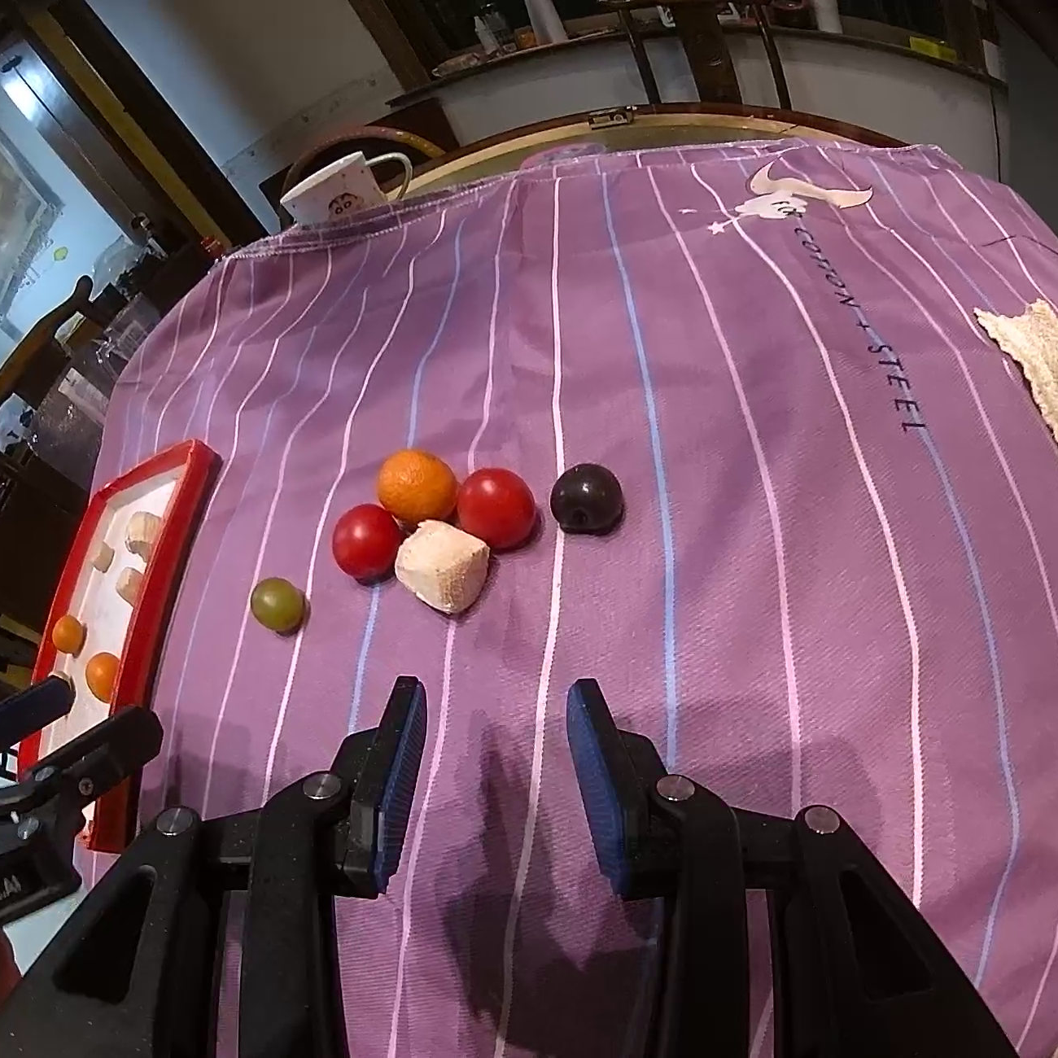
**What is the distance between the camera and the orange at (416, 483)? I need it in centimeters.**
About 20.2 centimeters.

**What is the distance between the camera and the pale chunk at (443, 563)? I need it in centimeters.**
About 18.2 centimeters.

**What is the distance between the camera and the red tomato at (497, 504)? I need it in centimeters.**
About 18.7 centimeters.

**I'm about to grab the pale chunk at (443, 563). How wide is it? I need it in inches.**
About 1.4 inches.

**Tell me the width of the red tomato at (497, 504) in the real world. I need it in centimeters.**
About 3.2 centimeters.

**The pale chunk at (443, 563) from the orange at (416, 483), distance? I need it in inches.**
About 1.6 inches.

